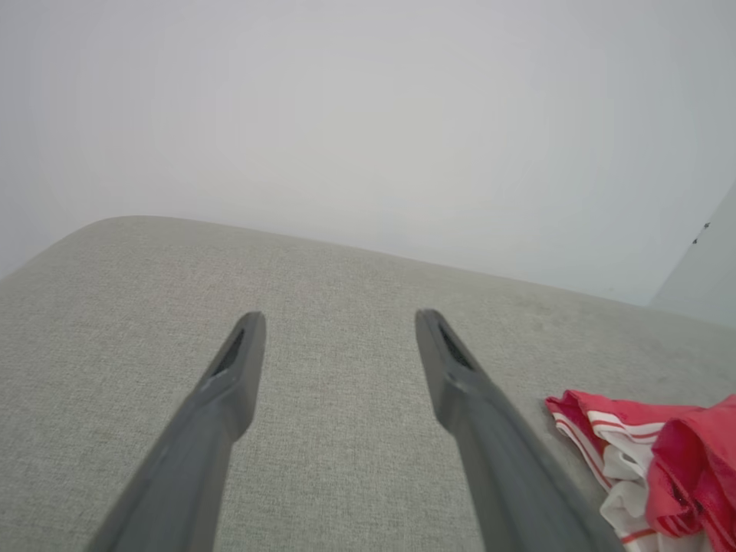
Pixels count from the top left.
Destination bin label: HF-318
Give me the range from the camera to the point at <587, 354>. Give it in mm.
Answer:
404 mm.
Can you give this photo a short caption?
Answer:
Two grey gripper fingers reach over a grey surface, with crumpled red and white cloth off to the right.
depth from camera for the point at <361, 478>
Give it in mm.
Answer:
236 mm.
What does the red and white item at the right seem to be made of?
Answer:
It seems to be made of soft fabric.
The point at <447, 405> or the point at <537, 264>, which one's closer?
Answer:
The point at <447, 405>.
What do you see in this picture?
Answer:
I see my two grey gripper fingers over a plain grey, fabric-like surface, with a pale wall behind it and a bunched-up red and white cloth at the lower right.
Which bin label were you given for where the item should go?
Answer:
The destination bin label is HF-318.
how far behind the garment at <697, 468>, depth-wise, is the point at <82, 202>, in mm?
Answer:
405 mm.
